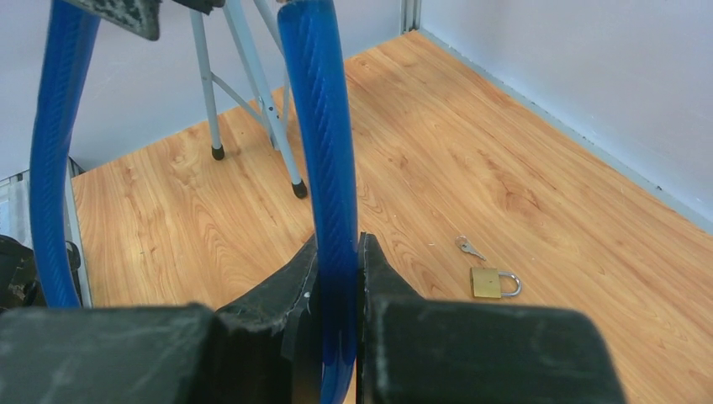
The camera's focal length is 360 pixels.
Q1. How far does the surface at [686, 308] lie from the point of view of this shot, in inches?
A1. The image puts the surface at [686, 308] at a depth of 15.8 inches.

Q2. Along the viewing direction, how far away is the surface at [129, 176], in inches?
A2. The depth of the surface at [129, 176] is 23.0 inches.

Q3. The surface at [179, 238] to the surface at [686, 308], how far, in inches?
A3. A string stretched from the surface at [179, 238] to the surface at [686, 308] would measure 24.9 inches.

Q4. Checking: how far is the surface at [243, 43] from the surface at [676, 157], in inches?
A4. Measured in 3D, the distance from the surface at [243, 43] to the surface at [676, 157] is 22.3 inches.

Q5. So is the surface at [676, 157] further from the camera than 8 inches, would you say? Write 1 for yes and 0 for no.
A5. 1

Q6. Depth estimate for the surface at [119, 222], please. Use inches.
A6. The surface at [119, 222] appears at a camera distance of 20.9 inches.

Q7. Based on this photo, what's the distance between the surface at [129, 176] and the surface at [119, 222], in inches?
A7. The distance separating the surface at [129, 176] and the surface at [119, 222] is roughly 3.6 inches.

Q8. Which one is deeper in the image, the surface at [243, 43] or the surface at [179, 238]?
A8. Seen from the camera, of the surface at [179, 238] and the surface at [243, 43] the further one is the surface at [179, 238].

